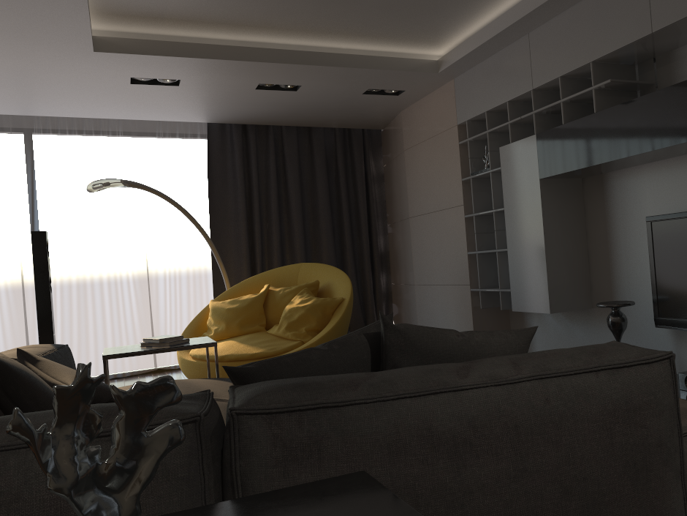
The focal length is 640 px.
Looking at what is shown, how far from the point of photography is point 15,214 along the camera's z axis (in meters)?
6.48

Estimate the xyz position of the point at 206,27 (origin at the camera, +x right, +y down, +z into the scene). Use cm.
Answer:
(-95, -162, 466)

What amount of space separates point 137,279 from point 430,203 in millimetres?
3109

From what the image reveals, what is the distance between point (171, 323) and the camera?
7.01 metres

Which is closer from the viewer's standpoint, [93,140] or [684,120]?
[684,120]

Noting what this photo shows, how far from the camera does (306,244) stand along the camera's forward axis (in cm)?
735

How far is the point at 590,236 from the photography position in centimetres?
451

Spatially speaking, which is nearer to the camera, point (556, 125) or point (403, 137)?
point (556, 125)

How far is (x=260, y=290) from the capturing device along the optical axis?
5823 mm

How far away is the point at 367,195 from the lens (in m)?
7.58

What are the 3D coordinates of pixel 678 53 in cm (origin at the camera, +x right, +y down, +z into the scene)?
(201, -123, 364)

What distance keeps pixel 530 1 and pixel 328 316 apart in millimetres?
2685

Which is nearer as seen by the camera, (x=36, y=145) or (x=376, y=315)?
(x=36, y=145)

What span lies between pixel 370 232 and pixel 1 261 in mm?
3677

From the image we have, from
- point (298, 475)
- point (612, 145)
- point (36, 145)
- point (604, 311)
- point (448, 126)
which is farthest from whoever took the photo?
point (36, 145)

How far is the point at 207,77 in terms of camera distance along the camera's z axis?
17.0ft

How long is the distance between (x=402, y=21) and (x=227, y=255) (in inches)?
128

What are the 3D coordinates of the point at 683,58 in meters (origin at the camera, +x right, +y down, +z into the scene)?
(2.02, -1.19, 3.61)

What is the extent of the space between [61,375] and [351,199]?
5.23 meters

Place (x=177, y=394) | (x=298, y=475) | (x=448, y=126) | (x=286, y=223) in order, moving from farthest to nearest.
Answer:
(x=286, y=223), (x=448, y=126), (x=298, y=475), (x=177, y=394)

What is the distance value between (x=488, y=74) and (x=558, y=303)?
6.22 ft

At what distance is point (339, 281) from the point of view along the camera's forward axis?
534 cm

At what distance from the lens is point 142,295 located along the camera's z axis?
689 cm
